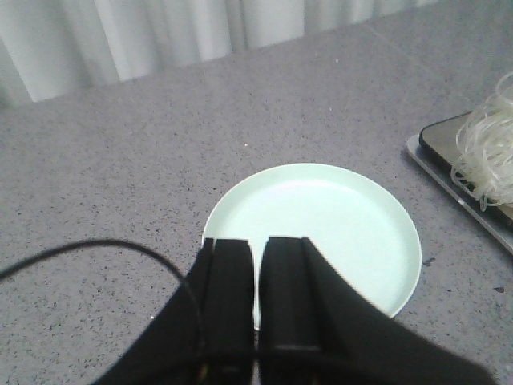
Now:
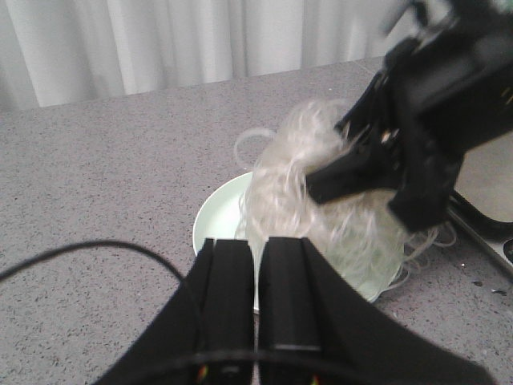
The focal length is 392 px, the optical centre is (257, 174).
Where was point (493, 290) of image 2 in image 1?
out of view
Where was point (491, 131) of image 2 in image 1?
moved
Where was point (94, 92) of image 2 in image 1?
[87, 80]
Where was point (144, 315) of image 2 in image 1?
hidden
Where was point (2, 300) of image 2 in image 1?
[18, 331]
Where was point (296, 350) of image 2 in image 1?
on the gripper
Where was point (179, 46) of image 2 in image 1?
[172, 22]
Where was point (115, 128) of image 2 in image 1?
[112, 123]
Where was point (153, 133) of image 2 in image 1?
[153, 127]
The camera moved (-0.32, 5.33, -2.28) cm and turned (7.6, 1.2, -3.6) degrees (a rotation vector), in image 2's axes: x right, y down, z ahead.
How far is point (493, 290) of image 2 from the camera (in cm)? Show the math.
In image 1: out of view, so can't triangulate
Depth by eye ≈ 31.4 cm
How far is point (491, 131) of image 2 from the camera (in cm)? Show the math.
In image 1: it moved, so can't triangulate
Depth by eye ≈ 21.1 cm
